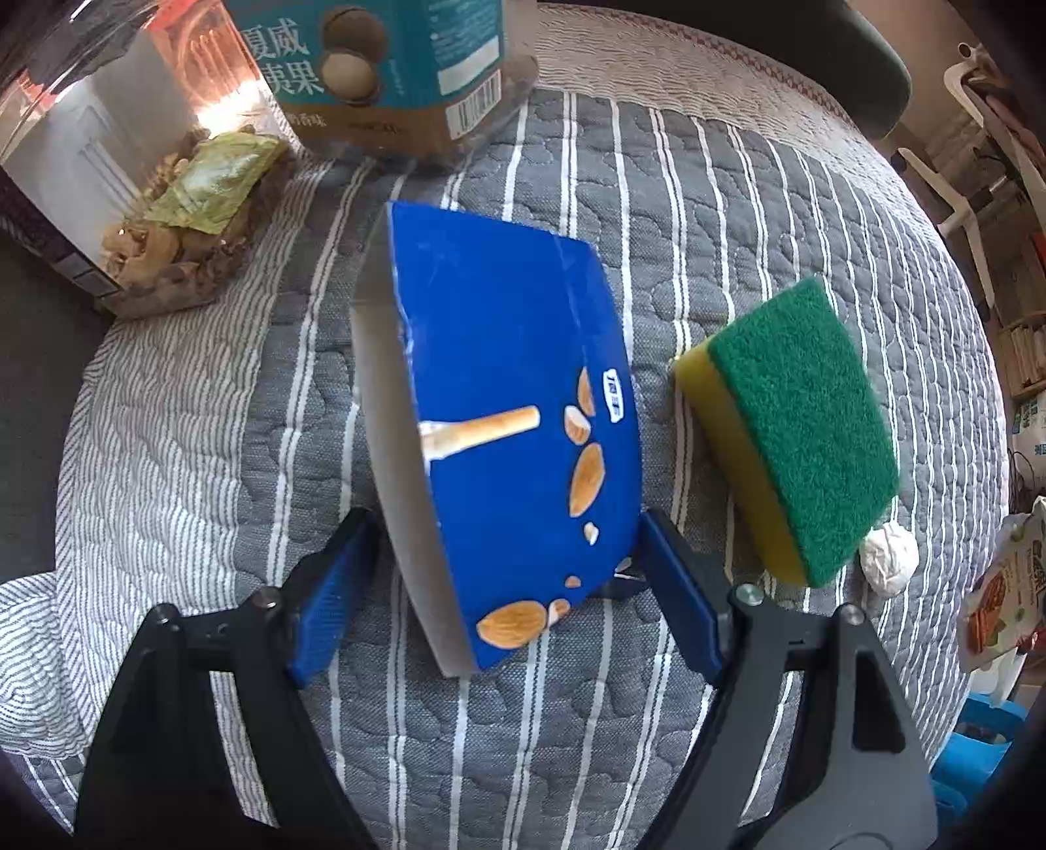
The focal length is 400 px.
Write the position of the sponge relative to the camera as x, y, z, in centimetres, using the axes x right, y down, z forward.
8.0, 0.6, 9.2
